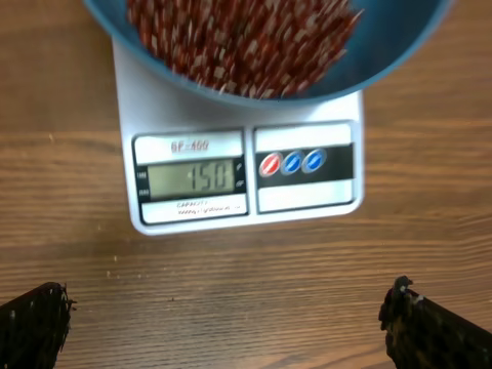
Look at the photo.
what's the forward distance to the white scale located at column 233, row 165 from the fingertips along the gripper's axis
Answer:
12.5 centimeters
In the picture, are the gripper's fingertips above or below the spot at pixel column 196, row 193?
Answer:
Below
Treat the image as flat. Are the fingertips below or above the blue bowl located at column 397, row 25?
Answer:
Below
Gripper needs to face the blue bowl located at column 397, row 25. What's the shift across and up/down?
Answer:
Right by 7.9 centimeters and up by 7.2 centimeters
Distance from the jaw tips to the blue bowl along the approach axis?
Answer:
10.2 centimeters
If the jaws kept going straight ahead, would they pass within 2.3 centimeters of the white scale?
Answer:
Yes
